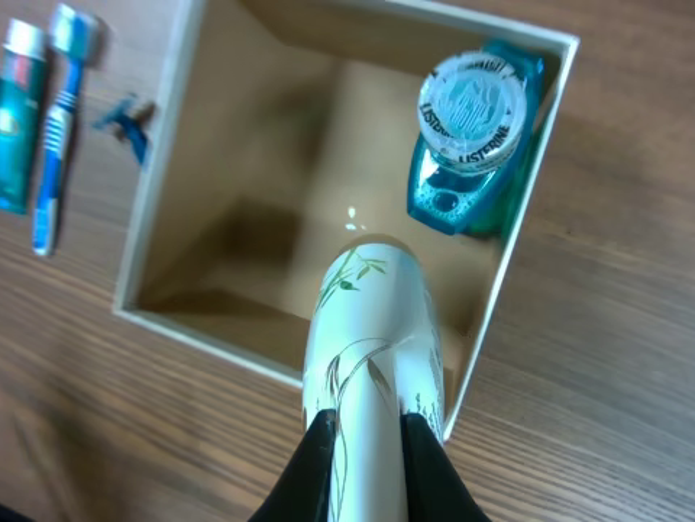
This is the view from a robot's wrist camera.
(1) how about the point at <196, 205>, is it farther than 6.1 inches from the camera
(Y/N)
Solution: Y
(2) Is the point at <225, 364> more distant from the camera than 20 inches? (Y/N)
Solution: N
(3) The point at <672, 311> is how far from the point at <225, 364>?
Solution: about 12.1 inches
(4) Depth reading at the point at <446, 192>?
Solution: about 6.9 inches
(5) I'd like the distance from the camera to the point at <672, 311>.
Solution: about 10.8 inches
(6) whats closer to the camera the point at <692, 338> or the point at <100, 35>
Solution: the point at <692, 338>
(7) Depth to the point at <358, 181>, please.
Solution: about 12.7 inches
